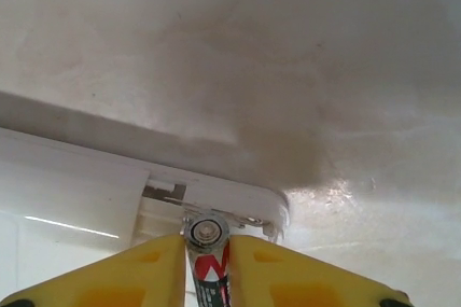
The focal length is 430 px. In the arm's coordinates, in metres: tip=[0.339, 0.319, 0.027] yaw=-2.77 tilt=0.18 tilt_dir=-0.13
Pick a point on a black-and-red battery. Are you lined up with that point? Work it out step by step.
Black-and-red battery: at (213, 290)
Where the gripper would land: (208, 255)
Error right in the image ≈ 0.001 m
Error up in the image ≈ -0.009 m
Image right, in the arm's axes = (cos(yaw), sin(yaw)) = (cos(-2.77), sin(-2.77)) = (-0.932, -0.363)
Image up, in the arm's axes = (-sin(yaw), cos(yaw)) = (0.363, -0.932)
Move = error right × image right + error up × image up = 0.001 × (-0.932, -0.363) + (-0.009) × (0.363, -0.932) = (-0.004, 0.008) m
Target = tip + move = (0.339, 0.319) + (-0.004, 0.008) = (0.335, 0.327) m
Distance to move = √((-0.004)² + 0.008²) = 0.009 m
Lined up (within 0.02 m)? 0.009 < 0.02, so yes
